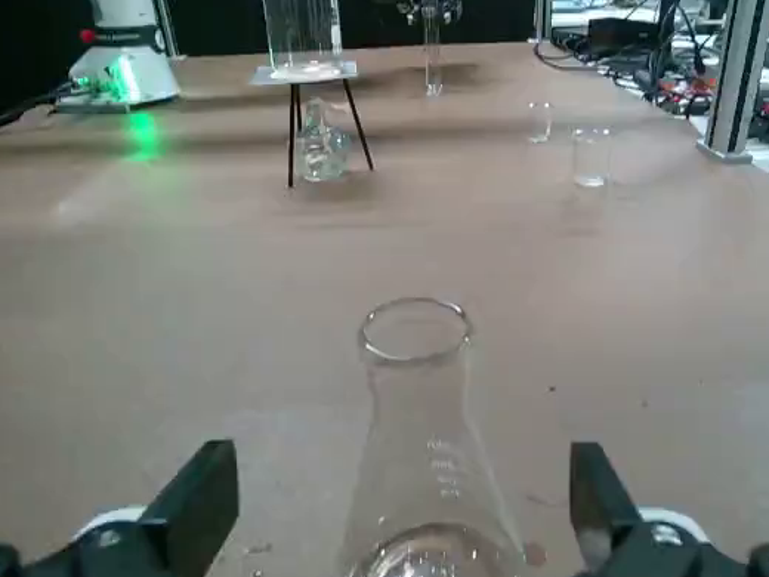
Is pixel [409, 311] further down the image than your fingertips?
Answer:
No.
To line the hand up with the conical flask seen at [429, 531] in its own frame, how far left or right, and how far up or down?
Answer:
0.3 centimeters to the right, 9.6 centimeters down.
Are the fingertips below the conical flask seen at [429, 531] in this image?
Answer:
No.
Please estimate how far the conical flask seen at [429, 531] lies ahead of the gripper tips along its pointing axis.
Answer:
Roughly 10.8 centimeters.
